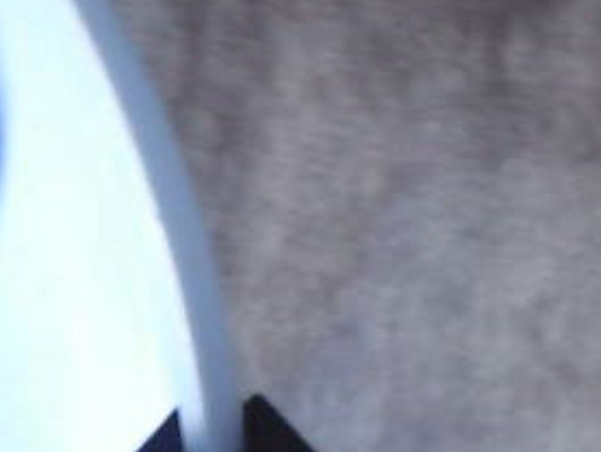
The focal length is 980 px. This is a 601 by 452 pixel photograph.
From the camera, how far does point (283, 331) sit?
0.671ft

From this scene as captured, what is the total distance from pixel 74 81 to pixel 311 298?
0.286ft

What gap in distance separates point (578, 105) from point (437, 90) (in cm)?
2.5

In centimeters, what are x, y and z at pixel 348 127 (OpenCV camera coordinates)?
(0.9, -1.9, 19.1)

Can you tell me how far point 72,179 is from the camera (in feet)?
0.434

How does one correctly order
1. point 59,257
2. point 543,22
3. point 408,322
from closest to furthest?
point 59,257 → point 543,22 → point 408,322

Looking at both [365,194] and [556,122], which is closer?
[556,122]

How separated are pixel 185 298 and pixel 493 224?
96 mm

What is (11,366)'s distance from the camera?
15.2 cm

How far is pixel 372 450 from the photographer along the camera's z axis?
19.7 cm

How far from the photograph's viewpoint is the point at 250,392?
210mm

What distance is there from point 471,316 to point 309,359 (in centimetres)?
3.7

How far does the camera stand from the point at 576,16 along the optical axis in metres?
0.166

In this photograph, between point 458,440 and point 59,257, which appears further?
point 458,440

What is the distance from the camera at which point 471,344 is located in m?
0.183

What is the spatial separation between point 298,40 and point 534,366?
0.076 meters

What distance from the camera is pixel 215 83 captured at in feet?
0.676

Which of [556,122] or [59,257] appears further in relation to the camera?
[556,122]

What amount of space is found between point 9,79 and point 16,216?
21 millimetres

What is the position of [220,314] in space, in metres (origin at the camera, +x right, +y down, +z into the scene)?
(-0.008, 0.009, 0.101)

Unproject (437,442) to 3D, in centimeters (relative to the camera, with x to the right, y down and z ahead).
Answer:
(2.5, 4.0, 18.9)

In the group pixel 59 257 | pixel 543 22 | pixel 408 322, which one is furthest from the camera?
pixel 408 322

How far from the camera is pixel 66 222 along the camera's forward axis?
0.135m
